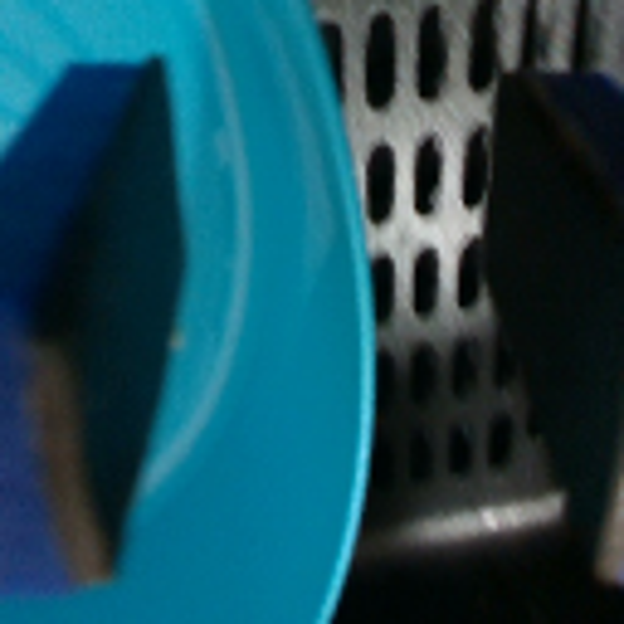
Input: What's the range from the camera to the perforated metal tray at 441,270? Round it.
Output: Approximately 15 cm
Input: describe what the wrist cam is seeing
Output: A turquoise plastic dish or bowl with a curved rim fills much of the left side, with a dark-faced blue gripper finger in front of it. To the right is a silver metal surface with rows of elongated holes, partly hidden by the other finger. The bottom right is very dark.
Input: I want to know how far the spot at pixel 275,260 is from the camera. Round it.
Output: Approximately 14 cm
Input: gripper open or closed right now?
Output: It's open, with a wide gap between the two fingers.
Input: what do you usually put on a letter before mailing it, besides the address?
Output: A postage stamp
